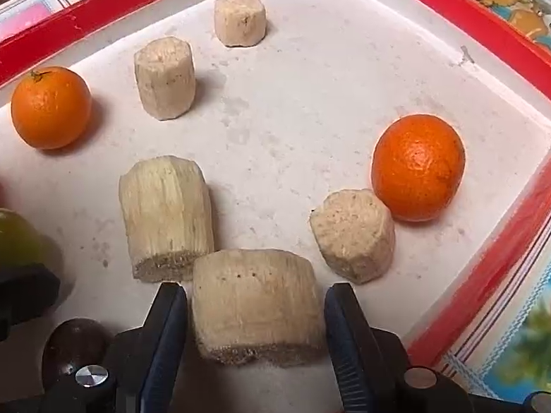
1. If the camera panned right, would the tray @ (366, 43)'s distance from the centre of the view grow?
No.
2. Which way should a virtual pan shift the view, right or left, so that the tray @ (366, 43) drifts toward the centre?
Right.
